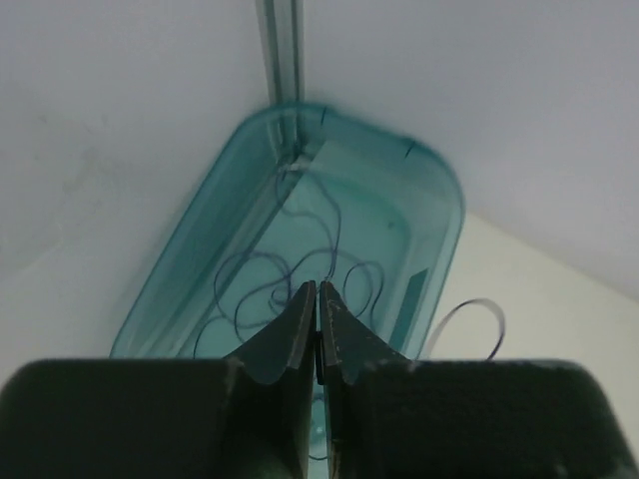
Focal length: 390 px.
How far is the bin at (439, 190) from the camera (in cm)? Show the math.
Physical span ≈ 26.8 cm
Opposite edges: (182, 217), (433, 313)
Apparent span = √((433 - 182)² + (313 - 217)²) = 269 px
Depth = focal length · physical span / apparent span = 390 · 26.8 / 269 = 38.9 cm
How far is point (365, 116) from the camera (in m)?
0.44
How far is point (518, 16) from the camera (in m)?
0.25
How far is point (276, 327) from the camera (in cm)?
9.9
